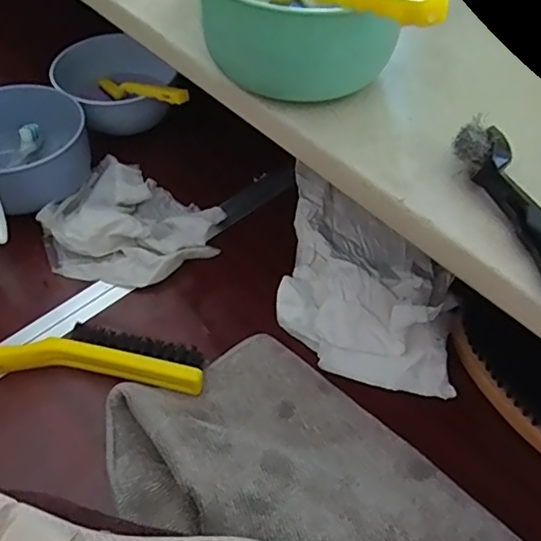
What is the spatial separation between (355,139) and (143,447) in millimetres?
214

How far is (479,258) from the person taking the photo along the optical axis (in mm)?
229

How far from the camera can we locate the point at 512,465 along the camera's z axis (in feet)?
1.130

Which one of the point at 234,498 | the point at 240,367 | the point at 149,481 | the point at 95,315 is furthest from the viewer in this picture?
the point at 95,315

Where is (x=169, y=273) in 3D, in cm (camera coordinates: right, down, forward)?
(-7.4, 0.2, 39.8)

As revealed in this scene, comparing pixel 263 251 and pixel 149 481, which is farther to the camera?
pixel 263 251

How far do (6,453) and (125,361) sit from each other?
0.286ft

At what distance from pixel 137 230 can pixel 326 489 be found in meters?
0.222

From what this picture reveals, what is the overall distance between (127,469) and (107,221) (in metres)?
0.173

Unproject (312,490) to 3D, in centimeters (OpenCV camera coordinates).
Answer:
(2.2, 11.4, 28.6)

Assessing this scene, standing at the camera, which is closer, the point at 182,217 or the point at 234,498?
the point at 234,498

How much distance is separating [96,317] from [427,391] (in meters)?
0.230

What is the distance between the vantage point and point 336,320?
1.203 ft

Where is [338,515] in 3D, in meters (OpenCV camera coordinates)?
(0.035, 0.125, 0.283)

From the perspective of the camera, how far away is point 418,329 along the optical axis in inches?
14.26

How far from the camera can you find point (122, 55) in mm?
519

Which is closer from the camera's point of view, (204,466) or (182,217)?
(204,466)

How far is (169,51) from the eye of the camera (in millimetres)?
321

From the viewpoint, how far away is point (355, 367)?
0.365 metres

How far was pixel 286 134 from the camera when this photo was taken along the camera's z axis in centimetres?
27.5

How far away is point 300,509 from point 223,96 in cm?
22.3

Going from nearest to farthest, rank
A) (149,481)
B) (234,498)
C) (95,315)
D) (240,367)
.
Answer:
(234,498), (149,481), (240,367), (95,315)
